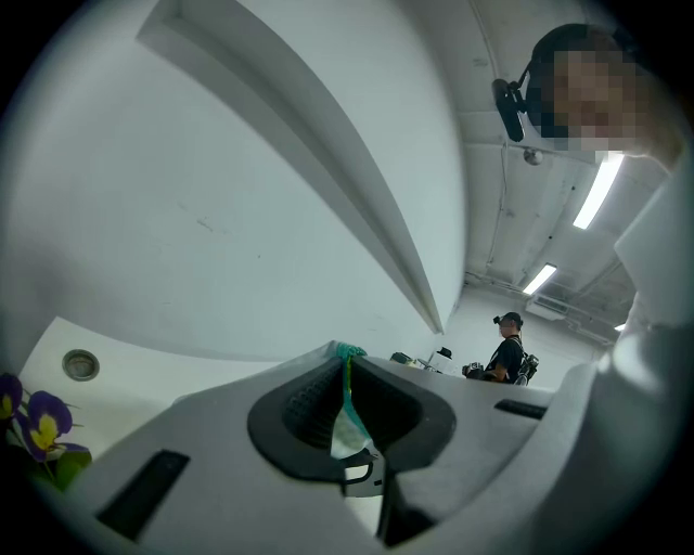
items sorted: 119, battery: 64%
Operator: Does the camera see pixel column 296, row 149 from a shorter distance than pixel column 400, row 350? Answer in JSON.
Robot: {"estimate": true}
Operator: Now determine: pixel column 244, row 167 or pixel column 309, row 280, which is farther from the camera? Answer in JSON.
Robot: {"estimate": "pixel column 309, row 280"}
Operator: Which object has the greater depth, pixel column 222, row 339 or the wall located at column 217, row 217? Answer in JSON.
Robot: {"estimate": "pixel column 222, row 339"}
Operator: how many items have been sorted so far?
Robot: 119 items have been sorted so far.
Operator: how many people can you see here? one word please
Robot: two
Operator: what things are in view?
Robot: purple and yellow flowers, gripper jaws, people, white walls, ceiling lights
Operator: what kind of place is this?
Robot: it's an indoor room with white walls and strip lights on the ceiling.
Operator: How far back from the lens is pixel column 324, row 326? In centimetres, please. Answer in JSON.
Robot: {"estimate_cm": 75.2}
